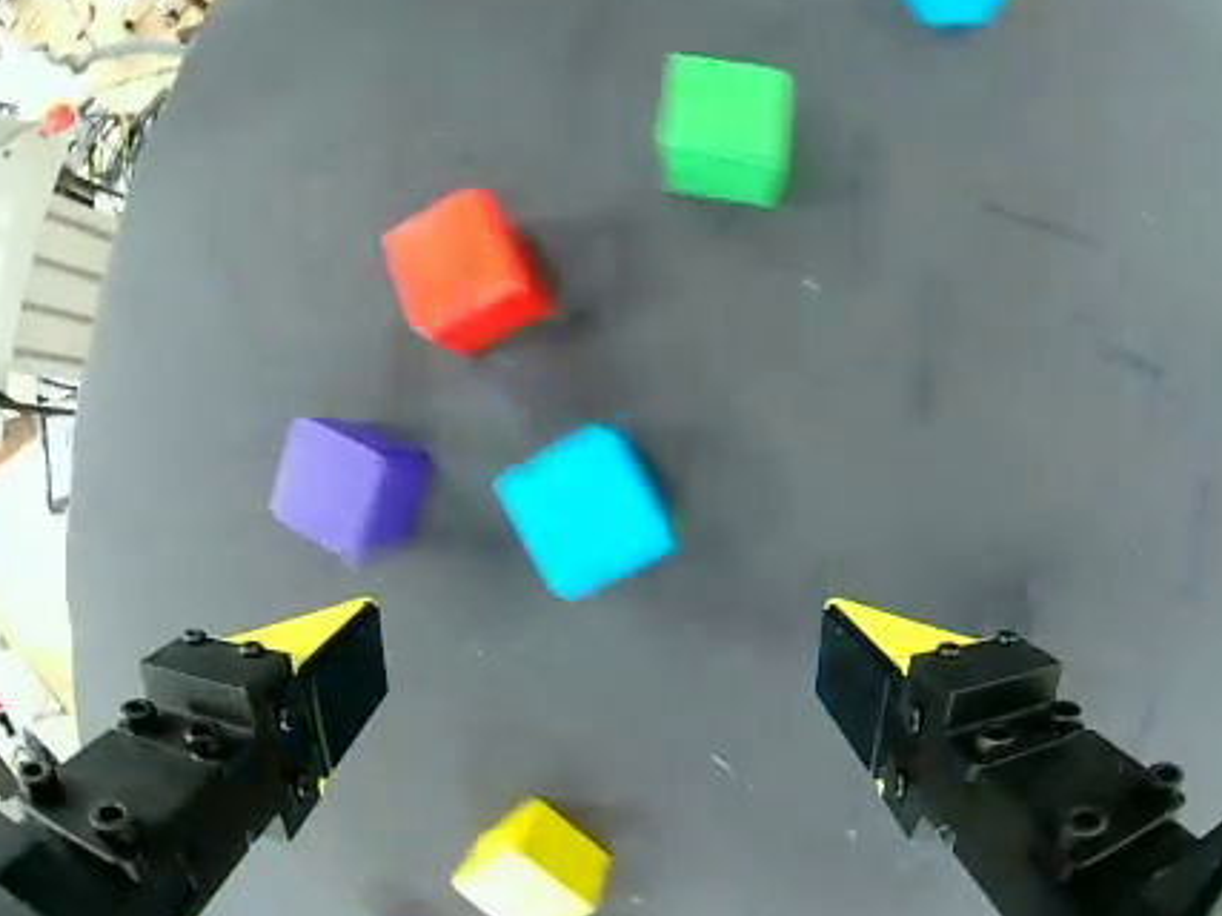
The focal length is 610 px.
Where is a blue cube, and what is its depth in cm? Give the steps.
Position in the image: (582, 502)
Opposite edges: (552, 444), (618, 577)
Size in the image = √((618 − 552)² + (577 − 444)²) = 148 px
Actual size ≈ 3.4 cm
Distance from the camera = focal length × actual size / size in the image = 610 × 3.4 / 148 = 14.0 cm
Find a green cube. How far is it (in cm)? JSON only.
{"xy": [728, 110], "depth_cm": 13.8}
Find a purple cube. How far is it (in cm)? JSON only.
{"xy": [353, 482], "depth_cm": 14.1}
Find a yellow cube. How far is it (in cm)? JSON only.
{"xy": [530, 874], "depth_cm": 12.7}
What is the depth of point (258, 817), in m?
0.052
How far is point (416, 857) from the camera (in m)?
0.161
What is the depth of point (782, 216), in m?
0.163
